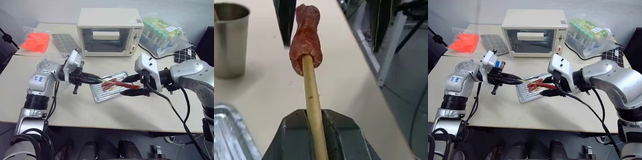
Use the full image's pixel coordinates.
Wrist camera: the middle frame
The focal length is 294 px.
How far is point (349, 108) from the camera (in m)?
0.360
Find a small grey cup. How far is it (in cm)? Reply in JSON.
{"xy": [227, 38], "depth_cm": 35.5}
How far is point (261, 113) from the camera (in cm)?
33.7
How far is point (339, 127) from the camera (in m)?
0.077
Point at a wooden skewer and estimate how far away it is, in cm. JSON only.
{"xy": [312, 91], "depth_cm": 10.3}
